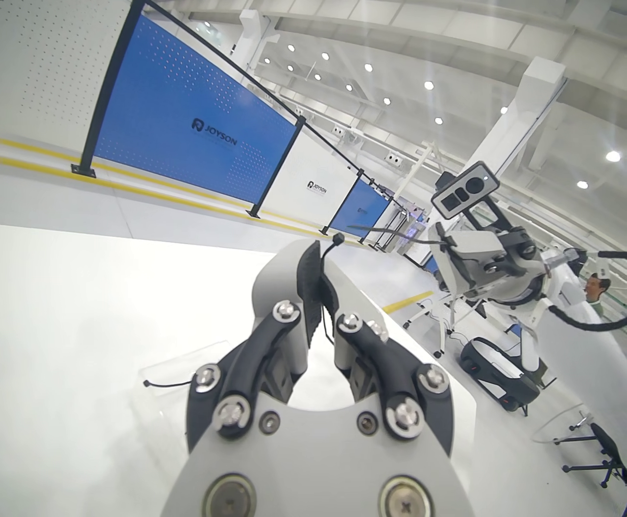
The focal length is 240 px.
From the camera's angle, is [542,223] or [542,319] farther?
[542,223]

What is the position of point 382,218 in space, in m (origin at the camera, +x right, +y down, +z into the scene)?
(1.172, -0.753, 4.370)

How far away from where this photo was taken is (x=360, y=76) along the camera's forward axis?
4795 mm

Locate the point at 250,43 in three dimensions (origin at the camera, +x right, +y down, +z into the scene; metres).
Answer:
(-1.415, -4.342, 4.503)

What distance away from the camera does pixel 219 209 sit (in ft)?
7.279

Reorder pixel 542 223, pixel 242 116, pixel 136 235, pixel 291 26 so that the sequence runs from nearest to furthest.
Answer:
pixel 136 235
pixel 242 116
pixel 542 223
pixel 291 26

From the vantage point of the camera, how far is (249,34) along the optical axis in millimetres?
4456

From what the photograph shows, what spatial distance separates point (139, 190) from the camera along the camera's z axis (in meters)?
1.670

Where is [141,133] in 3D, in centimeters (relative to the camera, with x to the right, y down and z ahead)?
(-121.1, -85.2, 152.4)

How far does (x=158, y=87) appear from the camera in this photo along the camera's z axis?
141.4 cm

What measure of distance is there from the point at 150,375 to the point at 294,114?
7.902 feet

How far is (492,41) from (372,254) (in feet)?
11.814

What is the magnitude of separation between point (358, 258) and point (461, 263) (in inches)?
137.37

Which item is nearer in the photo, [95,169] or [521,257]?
[521,257]

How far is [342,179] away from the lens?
314.5cm

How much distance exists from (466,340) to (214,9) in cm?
768.5

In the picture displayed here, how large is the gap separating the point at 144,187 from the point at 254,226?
0.978 m

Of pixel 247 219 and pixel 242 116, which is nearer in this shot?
pixel 242 116

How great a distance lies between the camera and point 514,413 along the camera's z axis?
2167mm

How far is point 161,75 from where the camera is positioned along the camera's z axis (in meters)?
1.379

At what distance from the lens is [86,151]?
1389 mm

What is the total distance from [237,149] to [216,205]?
571 millimetres

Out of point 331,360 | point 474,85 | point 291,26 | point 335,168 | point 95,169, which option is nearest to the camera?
point 331,360
